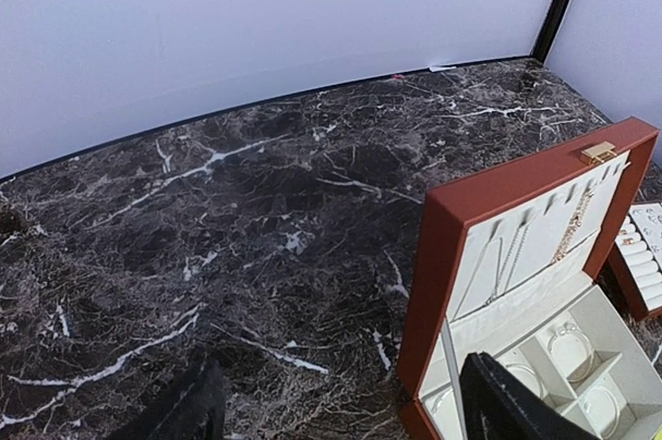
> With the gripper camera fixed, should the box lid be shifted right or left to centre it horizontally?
Left
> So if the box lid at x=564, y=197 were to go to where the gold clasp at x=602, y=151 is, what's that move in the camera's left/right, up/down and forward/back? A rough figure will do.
4 millimeters to the right, 28 millimeters up, 37 millimeters back
